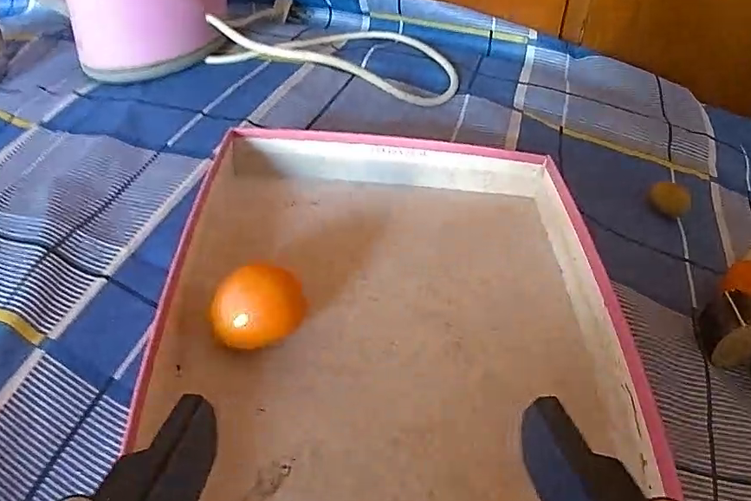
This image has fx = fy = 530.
Mirror this picture across its vertical midline: is the orange at (258,307) now left or right of centre?
Right
Suppose the image were accidentally flipped left-to-right. On which side of centre would the orange at (258,307) then be, left or right?
Right
